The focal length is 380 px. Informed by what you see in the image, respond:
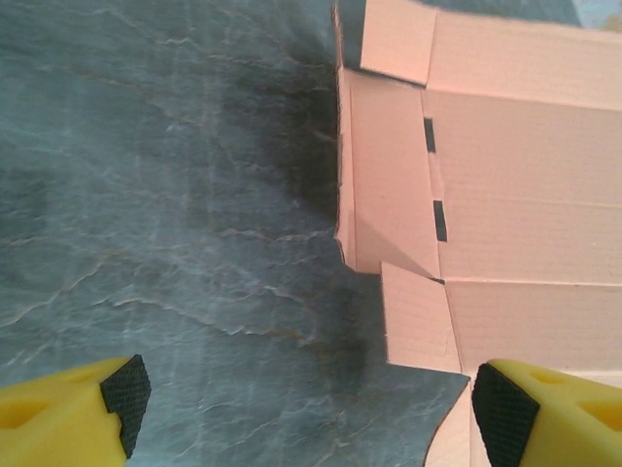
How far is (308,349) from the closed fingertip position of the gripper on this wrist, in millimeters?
104

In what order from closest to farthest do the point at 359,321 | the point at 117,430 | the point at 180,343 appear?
the point at 117,430 < the point at 180,343 < the point at 359,321

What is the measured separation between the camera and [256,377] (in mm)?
175

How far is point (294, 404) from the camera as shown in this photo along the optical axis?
0.626 feet

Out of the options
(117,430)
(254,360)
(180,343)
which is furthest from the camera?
(254,360)

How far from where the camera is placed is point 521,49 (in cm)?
19.6

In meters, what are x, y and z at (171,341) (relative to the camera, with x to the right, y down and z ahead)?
(-0.053, 0.042, 0.149)

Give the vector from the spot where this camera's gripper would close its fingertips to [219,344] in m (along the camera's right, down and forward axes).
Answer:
(-0.038, 0.012, 0.069)

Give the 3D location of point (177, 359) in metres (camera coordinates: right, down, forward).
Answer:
(-0.051, 0.050, 0.151)

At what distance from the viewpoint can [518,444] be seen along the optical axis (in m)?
0.075

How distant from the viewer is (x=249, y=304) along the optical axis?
170mm

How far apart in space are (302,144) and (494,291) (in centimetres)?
10.9

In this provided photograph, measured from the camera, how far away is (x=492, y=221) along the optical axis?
17.7cm

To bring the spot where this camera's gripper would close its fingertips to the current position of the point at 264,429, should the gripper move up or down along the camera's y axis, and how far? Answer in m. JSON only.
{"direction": "down", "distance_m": 0.058}

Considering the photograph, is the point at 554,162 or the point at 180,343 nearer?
the point at 180,343

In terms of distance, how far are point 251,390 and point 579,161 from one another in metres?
0.199

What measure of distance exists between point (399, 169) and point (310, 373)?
11.1 cm

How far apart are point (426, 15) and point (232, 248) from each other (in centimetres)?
14.1

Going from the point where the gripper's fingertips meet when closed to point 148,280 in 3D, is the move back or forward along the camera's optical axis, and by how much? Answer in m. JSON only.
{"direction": "forward", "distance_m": 0.049}

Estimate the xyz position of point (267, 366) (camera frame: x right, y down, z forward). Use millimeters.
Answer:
(-18, 62, 179)

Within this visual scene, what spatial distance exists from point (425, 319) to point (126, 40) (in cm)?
14.7

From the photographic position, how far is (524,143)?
195mm

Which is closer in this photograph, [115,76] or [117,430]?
[117,430]

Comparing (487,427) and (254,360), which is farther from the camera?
(254,360)

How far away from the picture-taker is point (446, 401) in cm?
28.4

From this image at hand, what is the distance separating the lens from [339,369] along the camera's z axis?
209 mm

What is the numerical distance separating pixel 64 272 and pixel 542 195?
0.680 ft
